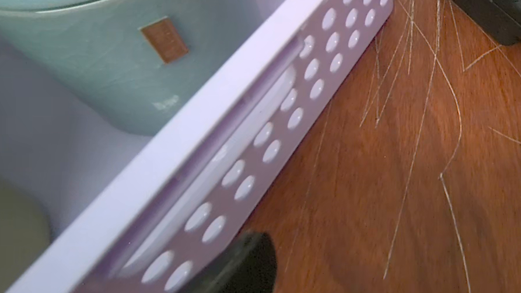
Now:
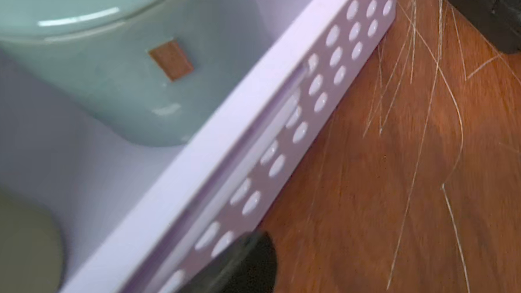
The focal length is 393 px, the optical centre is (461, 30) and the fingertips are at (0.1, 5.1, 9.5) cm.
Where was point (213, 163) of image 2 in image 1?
[201, 133]
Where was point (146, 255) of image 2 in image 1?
[129, 222]
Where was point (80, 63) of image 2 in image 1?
[72, 38]
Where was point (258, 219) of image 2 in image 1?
[251, 206]
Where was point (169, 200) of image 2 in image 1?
[155, 171]
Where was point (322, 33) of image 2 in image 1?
[317, 12]
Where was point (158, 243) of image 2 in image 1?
[142, 210]
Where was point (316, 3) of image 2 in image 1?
out of view
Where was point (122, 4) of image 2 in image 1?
out of view
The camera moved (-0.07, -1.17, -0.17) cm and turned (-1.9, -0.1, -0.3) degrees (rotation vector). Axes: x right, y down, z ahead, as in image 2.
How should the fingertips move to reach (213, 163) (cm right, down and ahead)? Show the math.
Same point in image 1: (201, 133)
Lens distortion: small
Corrected for the turn = (201, 133) rotated by (1.9, 0.1, 0.3) degrees = (204, 118)
Parallax in y = 118 − 163 = -45 px
Pixels from centre = 118 − 30 = 88 px
Depth = (focal length × move down − pixels from centre × move ahead) / parallax = (393 × (-1.17) − 88 × (-0.17)) / (-45) = (-459.81 − (-14.96)) / (-45) = -444.85 / (-45) = 9.9 cm
Right of the camera ≈ -6.2 cm
Down from the camera ≈ 3.1 cm
Offset = (right, down, depth) − fingertips = (-6.2, 3.1, 9.9) − (0.1, 5.1, 9.5) = (-6.3, -2.0, 0.4) cm
Between the fingers? no
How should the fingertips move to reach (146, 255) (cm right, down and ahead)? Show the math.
Same point in image 1: (129, 222)
Lens distortion: small
Corrected for the turn = (129, 222) rotated by (1.9, 0.1, 0.3) degrees = (134, 204)
Parallax in y = 204 − 255 = -51 px
Pixels from centre = 204 − 30 = 174 px
Depth = (focal length × move down − pixels from centre × move ahead) / parallax = (393 × (-1.17) − 174 × (-0.17)) / (-51) = (-459.81 − (-29.58)) / (-51) = -430.23 / (-51) = 8.4 cm
Right of the camera ≈ -6.8 cm
Down from the camera ≈ 4.5 cm
Offset = (right, down, depth) − fingertips = (-6.8, 4.5, 8.4) − (0.1, 5.1, 9.5) = (-6.9, -0.6, -1.1) cm
Between the fingers? no
